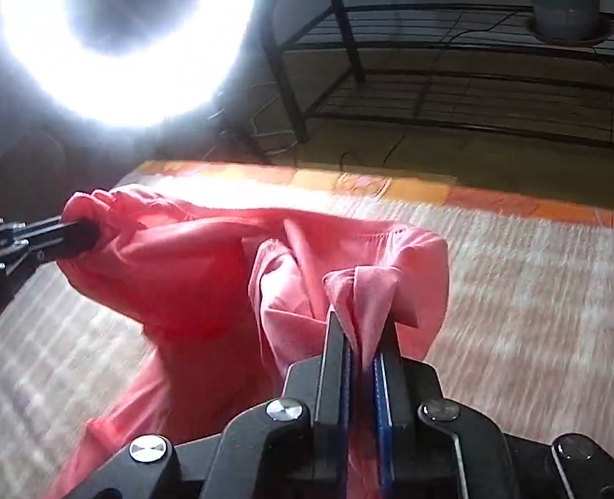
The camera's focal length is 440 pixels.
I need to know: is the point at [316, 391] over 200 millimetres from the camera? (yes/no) No
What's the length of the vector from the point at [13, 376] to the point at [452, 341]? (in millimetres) 425 millimetres
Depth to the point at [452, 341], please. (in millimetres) 251 millimetres
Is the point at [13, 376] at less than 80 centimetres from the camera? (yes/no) Yes
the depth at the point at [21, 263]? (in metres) 0.192 metres
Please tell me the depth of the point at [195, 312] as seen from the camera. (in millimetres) 254 millimetres
